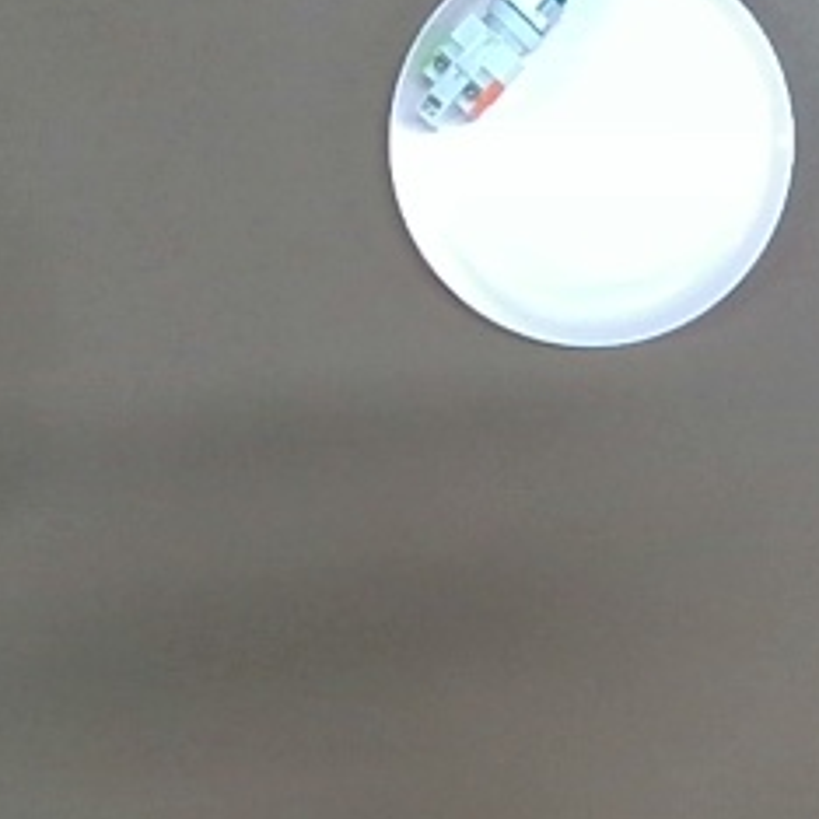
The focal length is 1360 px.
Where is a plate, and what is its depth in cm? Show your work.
Location: (607, 204)
Edges: (390, 141), (792, 141)
Apparent span = 792 - 390 = 402 px
True span ≈ 18.5 cm
Depth = focal length * true span / apparent span = 1360 * 18.5 / 402 = 62.6 cm
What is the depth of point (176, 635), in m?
0.68
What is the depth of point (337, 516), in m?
0.67
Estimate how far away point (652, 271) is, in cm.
64.1
